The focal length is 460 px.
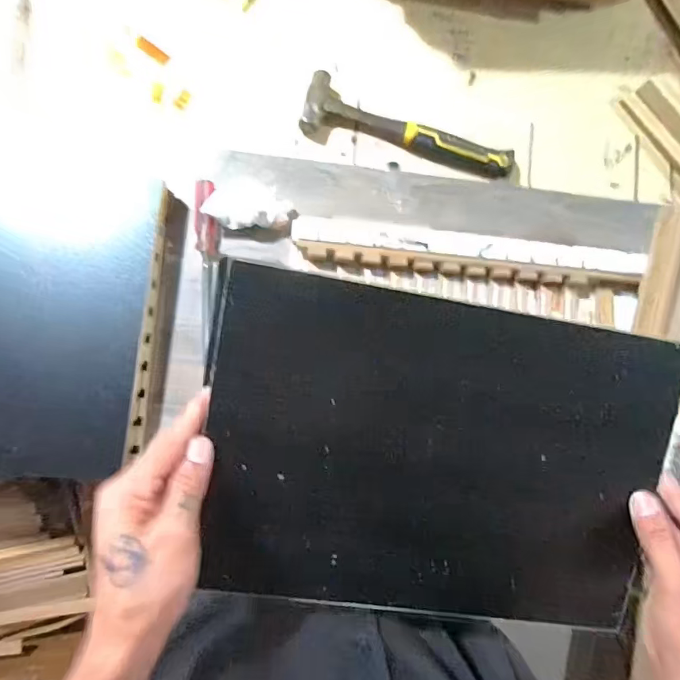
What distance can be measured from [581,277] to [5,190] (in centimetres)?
69.1

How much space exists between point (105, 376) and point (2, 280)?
0.18m

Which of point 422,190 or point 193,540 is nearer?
point 193,540

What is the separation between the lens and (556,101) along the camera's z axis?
61.4 centimetres

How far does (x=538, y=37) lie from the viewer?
24.55 inches

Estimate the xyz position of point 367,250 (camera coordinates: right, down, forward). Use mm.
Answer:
(32, -104, 528)

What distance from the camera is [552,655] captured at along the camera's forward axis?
1.264 feet

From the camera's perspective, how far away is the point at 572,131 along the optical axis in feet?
2.03

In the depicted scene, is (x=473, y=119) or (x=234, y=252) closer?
(x=234, y=252)

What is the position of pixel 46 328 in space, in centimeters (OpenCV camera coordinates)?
(-38.0, -1.4, 59.0)

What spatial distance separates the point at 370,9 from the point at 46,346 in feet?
2.01

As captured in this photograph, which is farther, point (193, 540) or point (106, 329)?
point (106, 329)

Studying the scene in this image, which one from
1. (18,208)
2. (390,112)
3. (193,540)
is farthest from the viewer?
(390,112)

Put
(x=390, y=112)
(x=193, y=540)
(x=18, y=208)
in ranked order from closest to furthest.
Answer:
(x=193, y=540) < (x=18, y=208) < (x=390, y=112)

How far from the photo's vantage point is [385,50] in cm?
60.2

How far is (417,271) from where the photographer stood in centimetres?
54.6

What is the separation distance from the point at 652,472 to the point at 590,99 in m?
0.52

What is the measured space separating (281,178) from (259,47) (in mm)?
180

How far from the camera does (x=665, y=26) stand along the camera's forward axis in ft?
2.11

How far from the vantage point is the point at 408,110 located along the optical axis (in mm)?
610

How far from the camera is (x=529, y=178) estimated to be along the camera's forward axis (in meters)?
0.61

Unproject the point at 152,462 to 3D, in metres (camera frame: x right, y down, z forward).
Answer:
(-0.114, 0.074, 0.278)

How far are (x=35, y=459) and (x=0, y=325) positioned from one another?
7.13 inches
